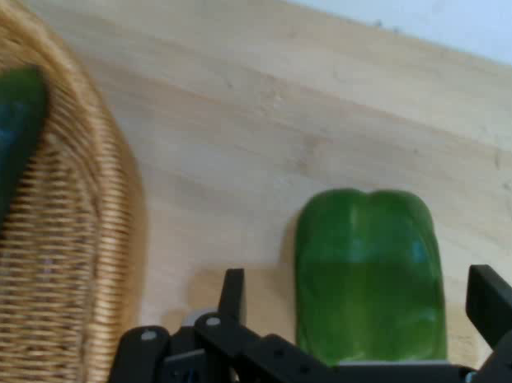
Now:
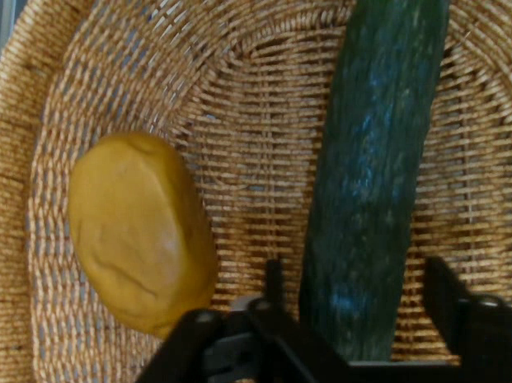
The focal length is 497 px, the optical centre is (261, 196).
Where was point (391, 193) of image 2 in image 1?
out of view
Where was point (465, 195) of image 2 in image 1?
[43, 260]
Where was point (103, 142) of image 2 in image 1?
out of view
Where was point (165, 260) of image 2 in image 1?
out of view
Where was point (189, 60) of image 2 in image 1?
out of view
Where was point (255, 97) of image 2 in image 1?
out of view
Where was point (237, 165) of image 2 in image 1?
out of view
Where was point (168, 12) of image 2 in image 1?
out of view
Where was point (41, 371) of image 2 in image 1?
out of view
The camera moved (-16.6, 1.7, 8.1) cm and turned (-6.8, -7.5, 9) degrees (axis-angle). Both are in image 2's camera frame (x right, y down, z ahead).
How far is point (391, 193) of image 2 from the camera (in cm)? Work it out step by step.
Match in image 1: out of view, so can't triangulate
Depth by eye ≈ 18.5 cm
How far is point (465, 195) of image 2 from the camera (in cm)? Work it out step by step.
Match in image 1: (43, 260)
Lens distortion: small
Without the rotation = (43, 260) rotated by (6.8, 7.5, -9) degrees = (126, 226)
Shift in x = 126 − 465 = -339 px
Pixels from centre = 126 − 261 = -135 px
Depth = (focal length × move right − pixels from centre × move ahead) / shift = (497 × (-16.6) − (-135) × 8.1) / (-339) = (-8250.2 − (-1093.5)) / (-339) = -7156.7 / (-339) = 21.1 cm
